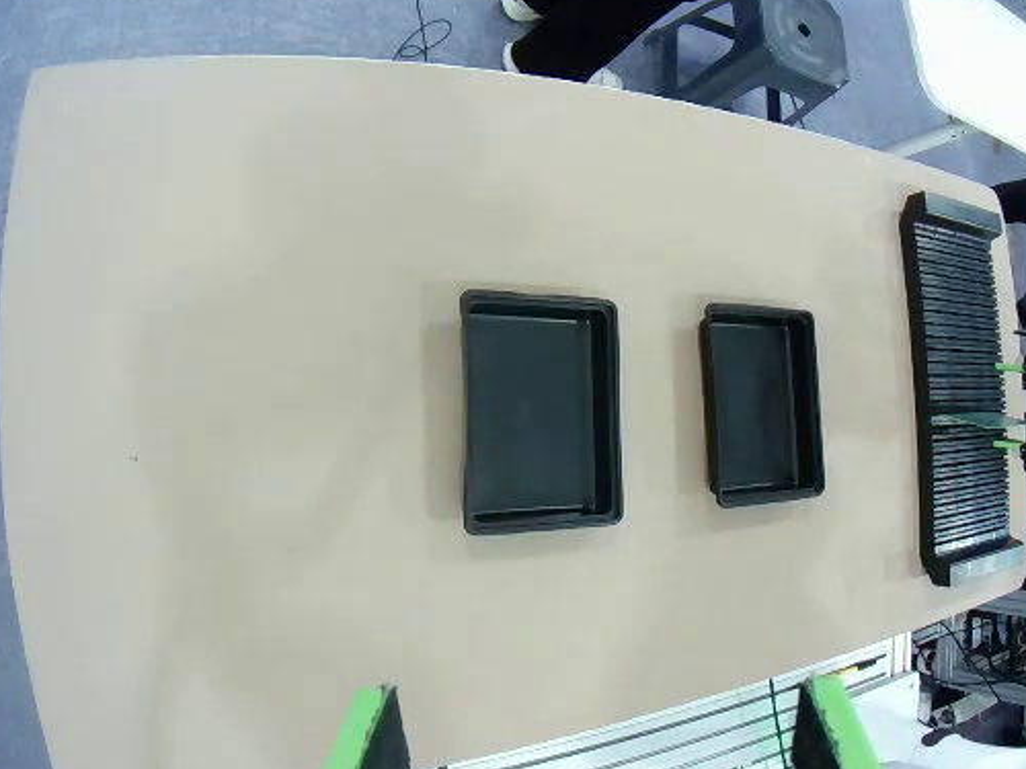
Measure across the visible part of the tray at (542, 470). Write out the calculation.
Actual span ≈ 12.5 cm
Edge pixels: (467, 413), (617, 411)
Apparent span = sqrt((617 - 467)^2 + (413 - 411)^2) = 150 px
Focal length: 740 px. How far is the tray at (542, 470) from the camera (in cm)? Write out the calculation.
Distance = focal length * actual span / apparent span = 740 * 12.5 / 150 = 61.7 cm
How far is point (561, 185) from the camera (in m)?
0.621
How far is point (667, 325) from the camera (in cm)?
67.5
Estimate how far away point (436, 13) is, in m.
1.392
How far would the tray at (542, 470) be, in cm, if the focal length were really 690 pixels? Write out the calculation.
Distance = focal length * actual span / apparent span = 690 * 12.5 / 150 = 57.5 cm
